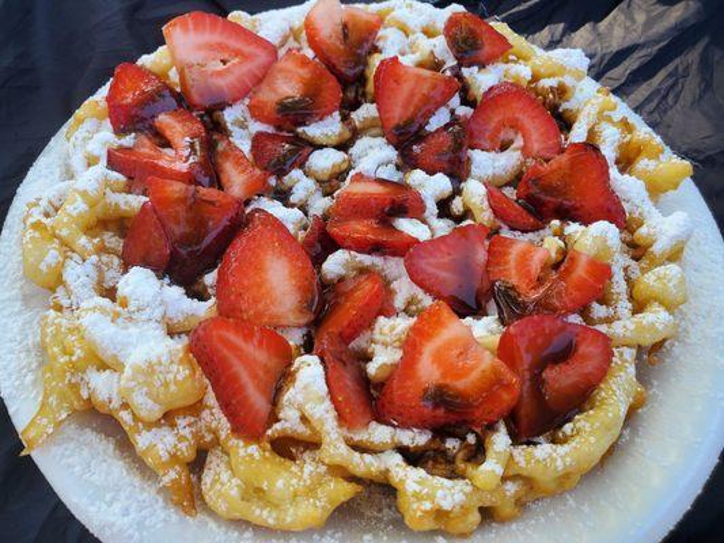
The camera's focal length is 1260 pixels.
> What's the grasp width for the strawberry slice near (446, 378)?
[A] 130 mm
[B] 268 mm
[C] 63 mm
[D] 31 mm
D
> In this picture, how far from the camera is the strawberry slice near (446, 378)?
[A] 609 mm
[B] 342 mm
B
